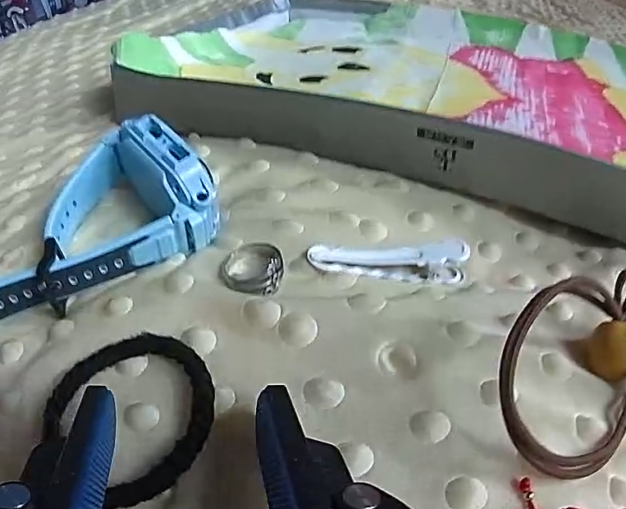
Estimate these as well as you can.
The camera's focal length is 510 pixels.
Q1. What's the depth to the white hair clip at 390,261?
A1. 17.2 centimeters.

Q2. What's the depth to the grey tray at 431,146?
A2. 19.9 centimeters.

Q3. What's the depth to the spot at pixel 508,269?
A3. 17.5 centimeters.

